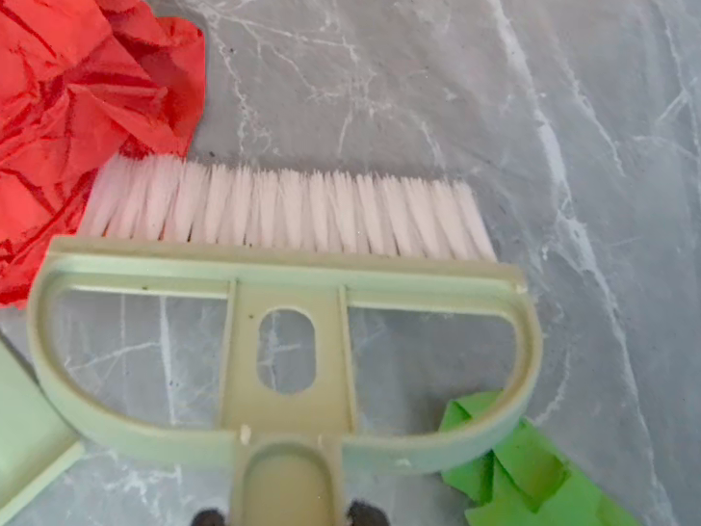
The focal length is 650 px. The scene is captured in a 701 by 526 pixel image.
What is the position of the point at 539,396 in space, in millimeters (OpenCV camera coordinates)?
(54, 35, 202)

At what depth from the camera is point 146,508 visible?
0.17 metres

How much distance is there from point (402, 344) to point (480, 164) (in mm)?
59

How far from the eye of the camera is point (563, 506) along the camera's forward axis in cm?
19.2

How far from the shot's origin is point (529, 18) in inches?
8.75

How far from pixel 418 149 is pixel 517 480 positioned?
0.299 feet

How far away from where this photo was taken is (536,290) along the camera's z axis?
207 mm

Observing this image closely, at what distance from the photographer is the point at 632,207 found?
0.22 metres

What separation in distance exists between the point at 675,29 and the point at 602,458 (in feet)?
0.47

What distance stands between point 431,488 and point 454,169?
87 millimetres

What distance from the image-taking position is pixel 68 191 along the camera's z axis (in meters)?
0.14

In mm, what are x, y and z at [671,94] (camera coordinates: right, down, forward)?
(110, -56, 232)

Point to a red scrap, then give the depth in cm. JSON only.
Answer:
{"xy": [6, 92], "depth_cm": 14.3}

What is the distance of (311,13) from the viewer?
7.94 inches

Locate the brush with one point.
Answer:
(288, 314)

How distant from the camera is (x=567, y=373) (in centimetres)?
20.5

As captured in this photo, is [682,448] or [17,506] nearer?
[17,506]

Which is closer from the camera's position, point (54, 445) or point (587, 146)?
point (54, 445)

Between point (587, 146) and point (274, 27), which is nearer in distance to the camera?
point (274, 27)
